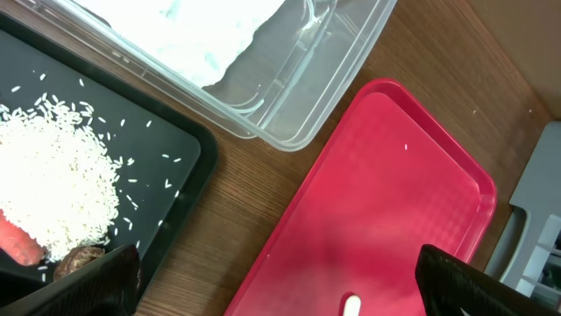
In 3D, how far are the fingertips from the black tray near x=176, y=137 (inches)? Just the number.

7.7

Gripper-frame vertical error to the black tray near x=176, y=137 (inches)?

down 1.0

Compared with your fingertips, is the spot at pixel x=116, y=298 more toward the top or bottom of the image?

bottom

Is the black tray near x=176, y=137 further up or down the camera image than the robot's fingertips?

up

